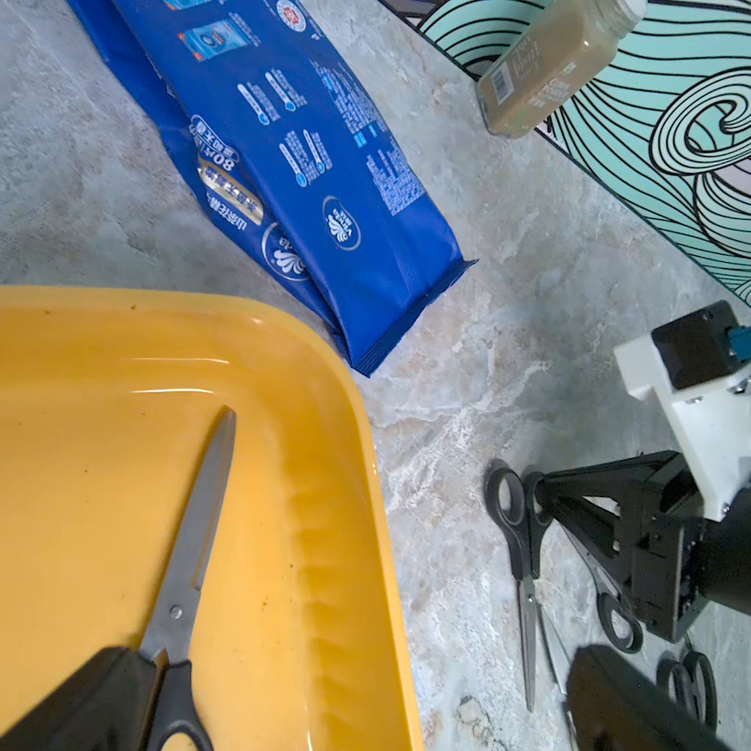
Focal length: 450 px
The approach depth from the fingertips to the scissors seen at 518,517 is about 17.7 centimetres.
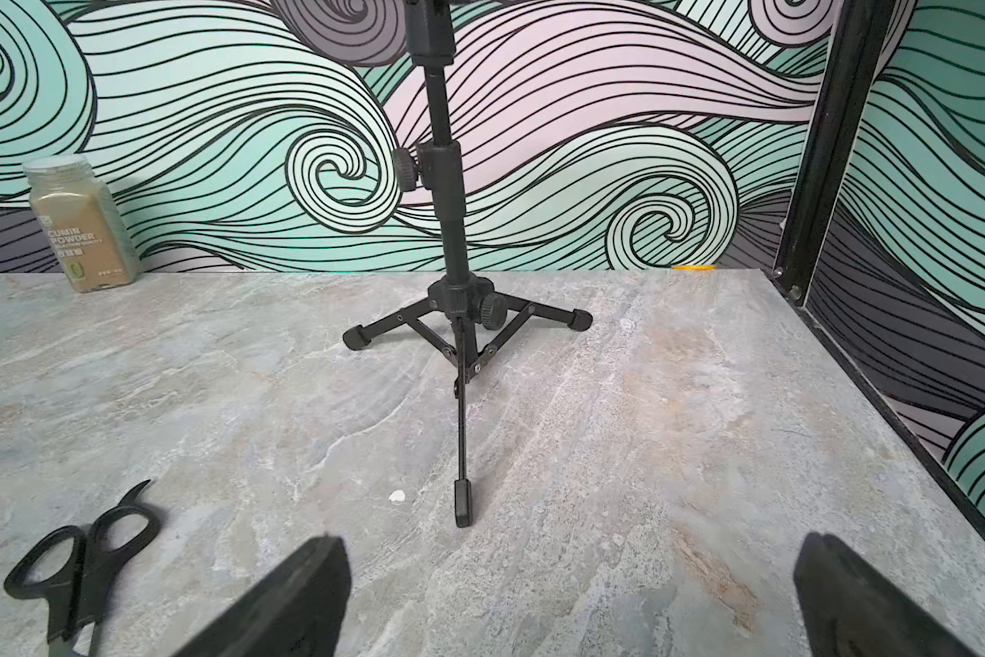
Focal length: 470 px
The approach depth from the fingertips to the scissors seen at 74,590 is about 7.1 centimetres.
